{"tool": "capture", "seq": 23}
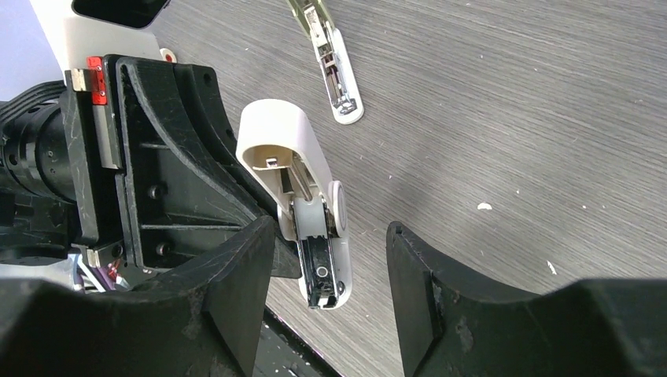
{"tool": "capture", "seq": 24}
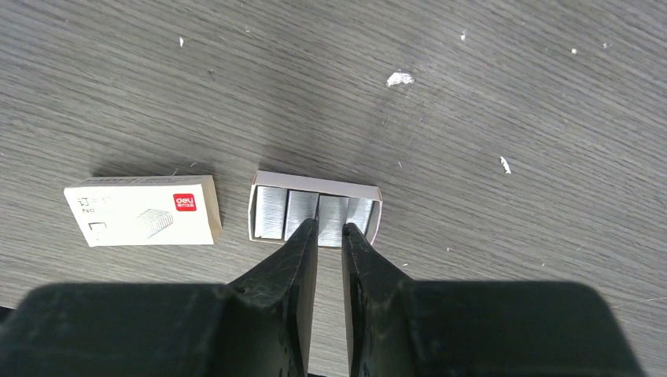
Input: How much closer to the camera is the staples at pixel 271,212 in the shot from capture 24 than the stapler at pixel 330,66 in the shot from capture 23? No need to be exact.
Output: 0.17 m
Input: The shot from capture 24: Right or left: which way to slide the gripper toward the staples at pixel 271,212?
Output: left
